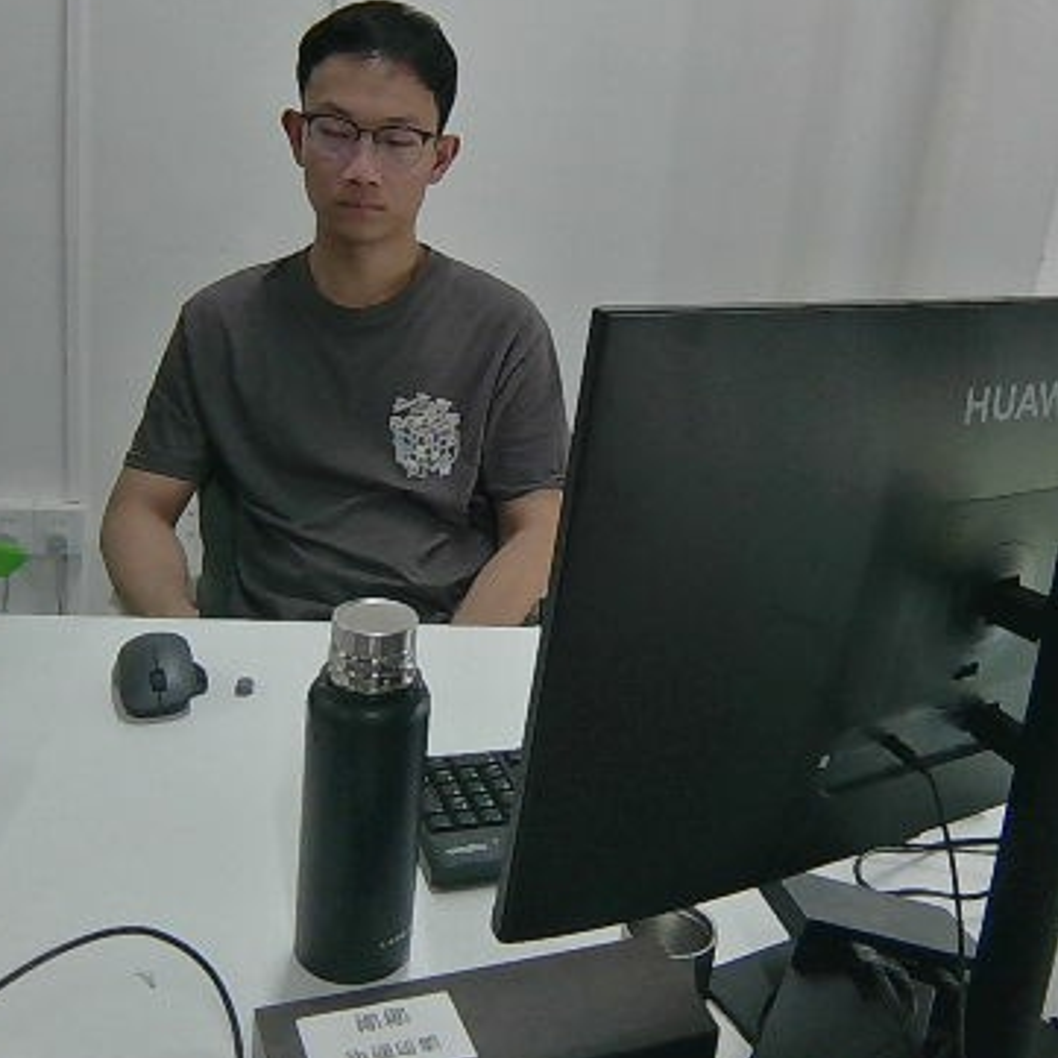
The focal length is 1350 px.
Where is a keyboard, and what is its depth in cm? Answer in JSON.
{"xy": [470, 789], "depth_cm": 98.1}
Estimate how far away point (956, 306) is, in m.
0.638
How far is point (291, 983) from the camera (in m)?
0.799
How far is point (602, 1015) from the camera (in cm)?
70.4
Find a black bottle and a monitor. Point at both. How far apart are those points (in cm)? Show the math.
Black bottle: pixel (367, 710), depth ≈ 75.2 cm
Monitor: pixel (836, 505), depth ≈ 63.5 cm
Offset in the image plane ≈ 26.5 cm
Depth offset = 75.2 - 63.5 = 11.7 cm
Distance = √(offset in the image plane² + depth offset²) = √(26.5² + 11.7²) = 29.0 cm
